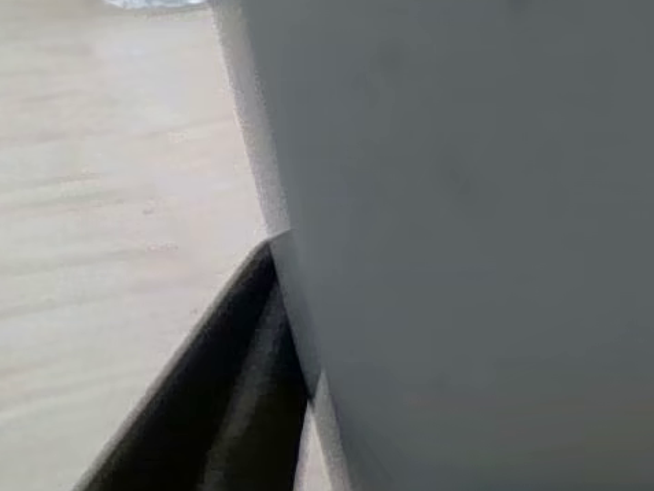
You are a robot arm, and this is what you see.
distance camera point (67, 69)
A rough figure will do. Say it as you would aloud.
forty-one centimetres

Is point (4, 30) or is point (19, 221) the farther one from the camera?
point (4, 30)

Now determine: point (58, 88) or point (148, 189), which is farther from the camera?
point (58, 88)

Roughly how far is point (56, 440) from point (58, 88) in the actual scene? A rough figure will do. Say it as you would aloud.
twenty-three centimetres

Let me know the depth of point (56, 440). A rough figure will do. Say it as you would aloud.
nineteen centimetres

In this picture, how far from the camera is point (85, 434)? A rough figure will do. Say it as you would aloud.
nineteen centimetres

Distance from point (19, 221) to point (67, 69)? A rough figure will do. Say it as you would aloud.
fifteen centimetres

